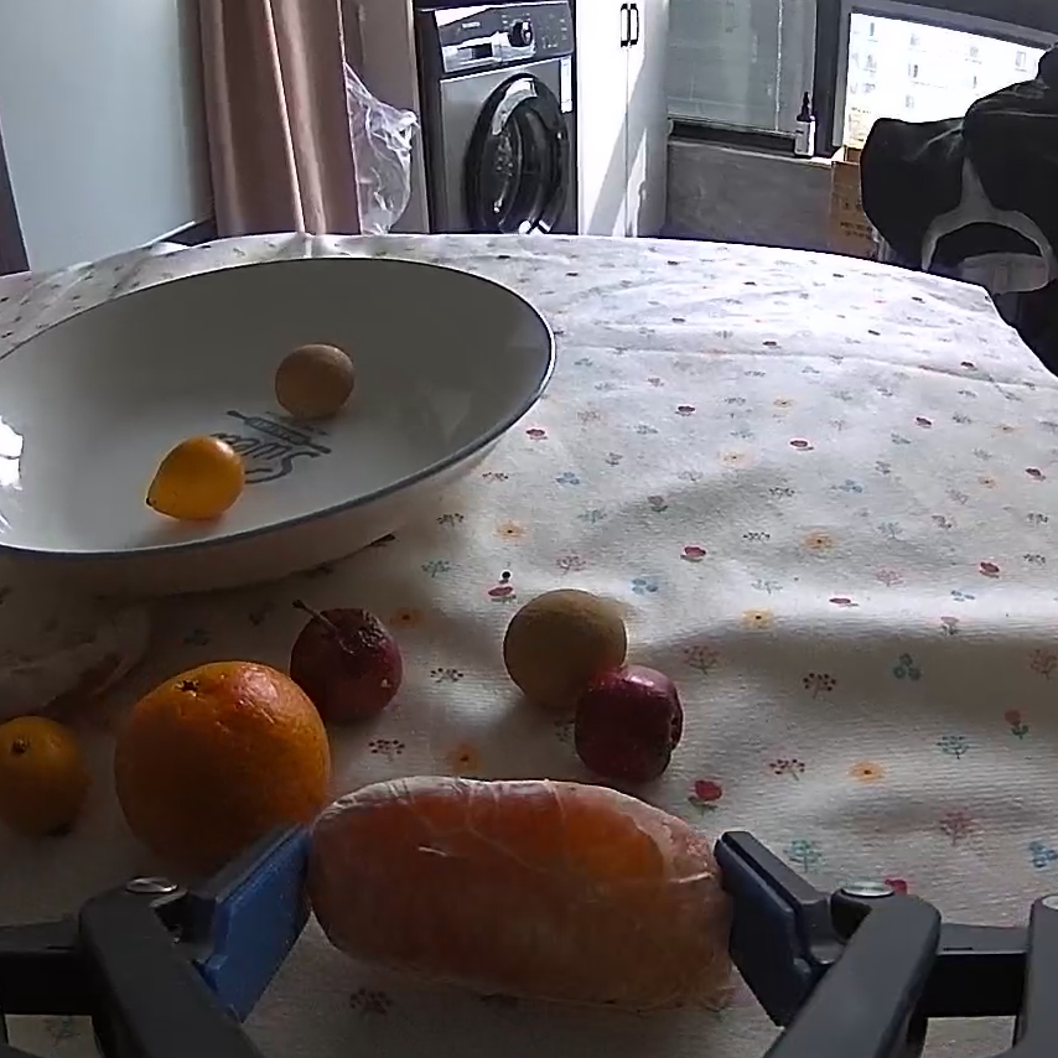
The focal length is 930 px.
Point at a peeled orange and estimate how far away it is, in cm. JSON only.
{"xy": [520, 890], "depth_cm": 12.4}
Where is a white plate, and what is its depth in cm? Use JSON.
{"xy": [19, 425], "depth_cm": 28.4}
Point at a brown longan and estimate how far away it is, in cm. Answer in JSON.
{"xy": [564, 648], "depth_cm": 20.0}
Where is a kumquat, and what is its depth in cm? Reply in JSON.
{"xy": [35, 774], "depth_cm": 17.1}
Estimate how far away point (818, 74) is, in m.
2.222
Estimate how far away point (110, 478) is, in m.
0.283
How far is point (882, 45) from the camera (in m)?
2.108
